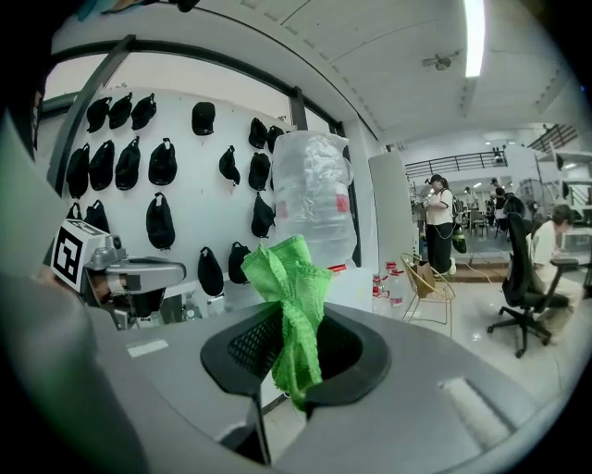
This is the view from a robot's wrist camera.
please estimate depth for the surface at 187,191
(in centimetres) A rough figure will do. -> 62 centimetres
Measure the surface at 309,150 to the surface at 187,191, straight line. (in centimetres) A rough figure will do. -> 68 centimetres
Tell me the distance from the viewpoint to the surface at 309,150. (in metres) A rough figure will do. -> 0.37 metres
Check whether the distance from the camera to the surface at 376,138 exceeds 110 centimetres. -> yes
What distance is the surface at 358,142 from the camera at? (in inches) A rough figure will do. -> 65 inches
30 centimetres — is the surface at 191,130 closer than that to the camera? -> no
